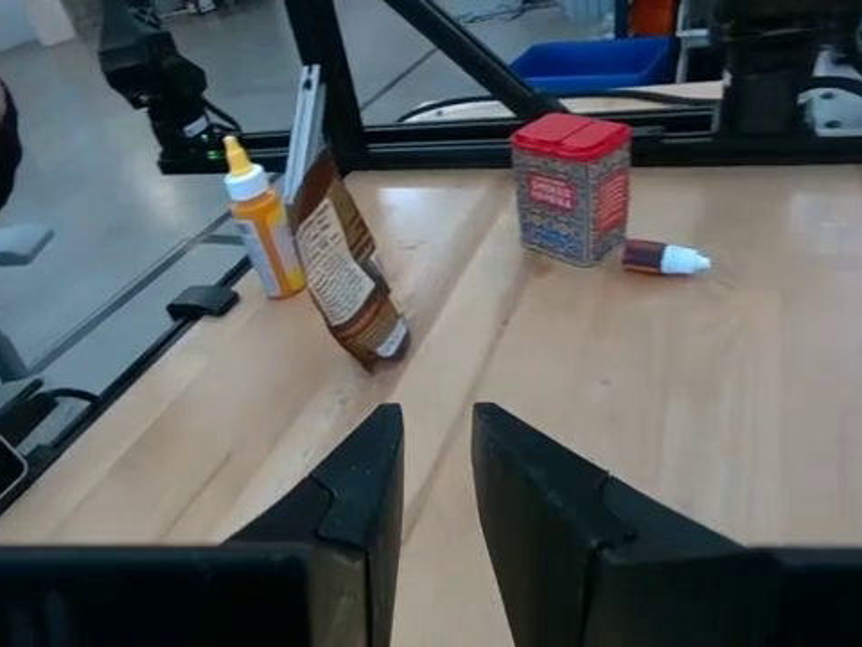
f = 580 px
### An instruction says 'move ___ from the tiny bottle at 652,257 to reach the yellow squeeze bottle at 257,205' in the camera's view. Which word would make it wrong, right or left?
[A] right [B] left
A

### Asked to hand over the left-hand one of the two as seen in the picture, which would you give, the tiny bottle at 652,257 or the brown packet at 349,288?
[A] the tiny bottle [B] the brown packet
B

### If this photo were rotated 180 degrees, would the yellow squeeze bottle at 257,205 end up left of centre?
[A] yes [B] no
B

